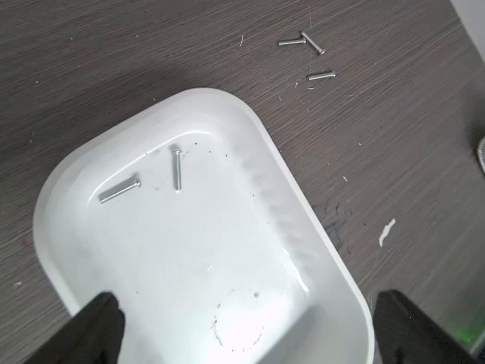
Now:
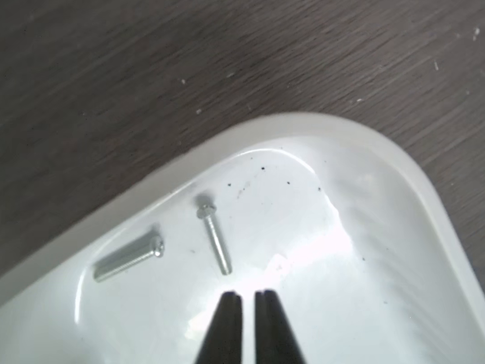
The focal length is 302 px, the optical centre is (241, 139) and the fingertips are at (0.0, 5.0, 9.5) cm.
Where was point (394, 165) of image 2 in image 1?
[255, 122]
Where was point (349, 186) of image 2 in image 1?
[240, 148]
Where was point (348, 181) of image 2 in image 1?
[239, 143]
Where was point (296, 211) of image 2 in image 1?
[215, 168]
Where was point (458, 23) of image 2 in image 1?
[287, 79]
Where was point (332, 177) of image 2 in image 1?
[232, 145]
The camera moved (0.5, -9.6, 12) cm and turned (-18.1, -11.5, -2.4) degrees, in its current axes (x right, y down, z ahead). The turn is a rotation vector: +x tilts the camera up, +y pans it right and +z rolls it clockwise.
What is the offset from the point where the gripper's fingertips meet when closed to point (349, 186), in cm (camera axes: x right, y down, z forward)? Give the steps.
Same point in image 1: (240, 148)
Lens distortion: small
Without the rotation = (240, 148) rotated by (18.1, 11.5, 2.4) degrees = (305, 50)
Shift in y = 50 - 186 = -136 px
Pixels from centre = 50 - 139 = -89 px
Depth = (focal length * move down - pixels from centre * move ahead) / shift = (302 * (-9.6) - (-89) * 12) / (-136) = (-2899.2 - (-1068)) / (-136) = -1831.2 / (-136) = 13.5 cm
Right of the camera = (x - centre x) * depth / focal length = (349 - 241) * 13.5 / 302 = 4.8 cm
Down from the camera = (y - centre y) * depth / focal length = (186 - 139) * 13.5 / 302 = 2.1 cm
Offset = (right, down, depth) - fingertips = (4.8, 2.1, 13.5) - (0.0, 5.0, 9.5) = (4.8, -2.9, 4.0) cm
Between the fingers? no
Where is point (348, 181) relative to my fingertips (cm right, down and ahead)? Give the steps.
Same point in image 1: (239, 143)
Lens distortion: small
Without the rotation = (239, 143) rotated by (18.1, 11.5, 2.4) degrees = (304, 45)
Shift in y = 45 - 181 = -136 px
Pixels from centre = 45 - 139 = -94 px
Depth = (focal length * move down - pixels from centre * move ahead) / shift = (302 * (-9.6) - (-94) * 12) / (-136) = (-2899.2 - (-1128)) / (-136) = -1771.2 / (-136) = 13.0 cm
Right of the camera = (x - centre x) * depth / focal length = (348 - 241) * 13.0 / 302 = 4.6 cm
Down from the camera = (y - centre y) * depth / focal length = (181 - 139) * 13.0 / 302 = 1.8 cm
Offset = (right, down, depth) - fingertips = (4.6, 1.8, 13.0) - (0.0, 5.0, 9.5) = (4.6, -3.2, 3.5) cm
Between the fingers? no
